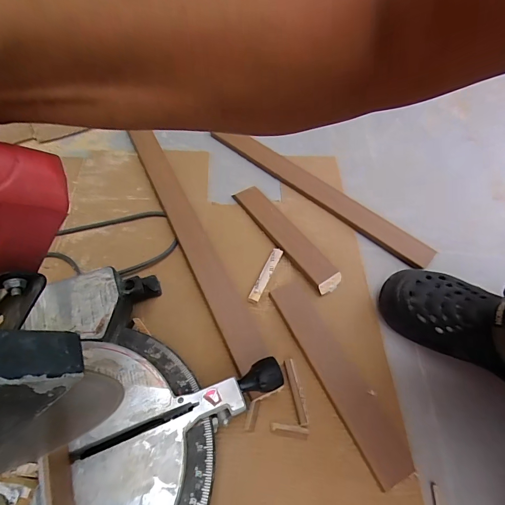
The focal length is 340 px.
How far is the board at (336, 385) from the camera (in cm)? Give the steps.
Endpoints: (288, 284), (402, 479)
Actual size ≈ 33.4 cm
Apparent size = √((402 − 288)² + (479 − 284)²) = 226 px
Depth = focal length × actual size / apparent size = 340 × 33.4 / 226 = 50.2 cm
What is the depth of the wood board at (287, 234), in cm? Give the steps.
Endpoints: (244, 189), (335, 289)
Actual size ≈ 25.0 cm
Apparent size = √((335 − 244)² + (289 − 189)²) = 135 px
Depth = focal length × actual size / apparent size = 340 × 25.0 / 135 = 63.0 cm
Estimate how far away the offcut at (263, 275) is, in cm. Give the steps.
Endpoints: (279, 248), (251, 301)
Actual size ≈ 10.3 cm
Apparent size = √((279 − 251)² + (301 − 248)²) = 60 px
Depth = focal length × actual size / apparent size = 340 × 10.3 / 60 = 58.4 cm
